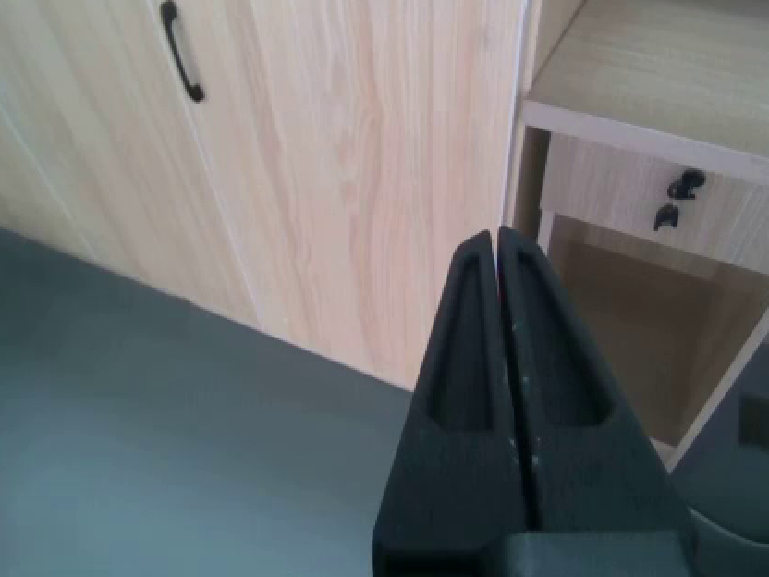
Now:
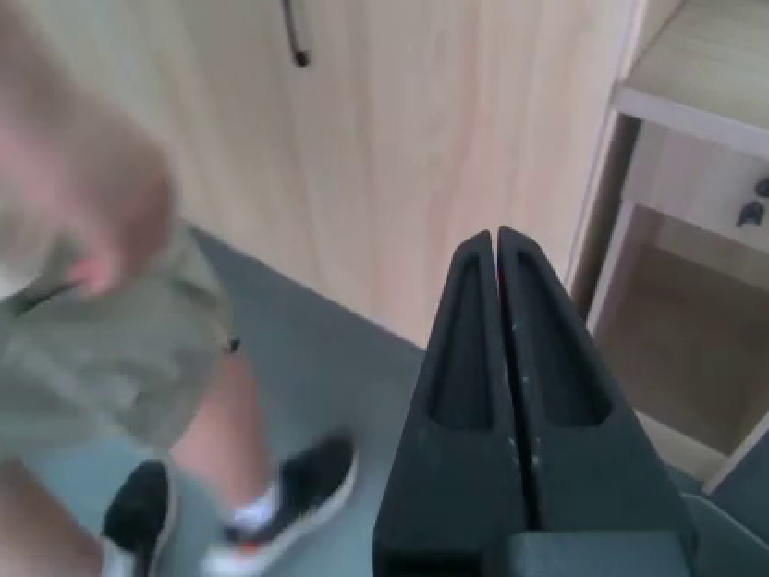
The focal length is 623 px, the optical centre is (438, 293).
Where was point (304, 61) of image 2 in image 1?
[198, 96]
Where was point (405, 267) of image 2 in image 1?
[334, 294]
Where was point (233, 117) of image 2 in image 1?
[134, 156]
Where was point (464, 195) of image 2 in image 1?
[384, 218]
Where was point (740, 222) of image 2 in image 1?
[657, 225]
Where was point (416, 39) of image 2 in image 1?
[313, 65]
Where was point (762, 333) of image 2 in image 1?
[696, 319]
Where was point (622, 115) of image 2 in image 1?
[529, 128]
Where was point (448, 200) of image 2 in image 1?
[368, 225]
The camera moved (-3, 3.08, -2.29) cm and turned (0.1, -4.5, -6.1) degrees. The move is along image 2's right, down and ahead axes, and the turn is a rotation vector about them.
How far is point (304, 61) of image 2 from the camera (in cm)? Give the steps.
In image 1: (198, 96)
Lens distortion: small
Without the rotation = (198, 96) rotated by (-0.1, 4.5, 6.1) degrees = (274, 81)
Shift in x = 274 - 304 = -30 px
Pixels from centre = 274 - 438 = -164 px
Depth = (focal length · move right - pixels from centre · move ahead) / shift = (623 · (-3) - (-164) · (-2.29)) / (-30) = (-1869 - 375.56) / (-30) = -2244.56 / (-30) = 74.8 cm
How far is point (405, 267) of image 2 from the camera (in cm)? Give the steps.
In image 1: (334, 294)
Lens distortion: small
Without the rotation = (334, 294) rotated by (-0.1, 4.5, 6.1) degrees = (384, 287)
Shift in x = 384 - 405 = -21 px
Pixels from centre = 384 - 438 = -54 px
Depth = (focal length · move right - pixels from centre · move ahead) / shift = (623 · (-3) - (-54) · (-2.29)) / (-21) = (-1869 - 123.66) / (-21) = -1992.66 / (-21) = 94.9 cm
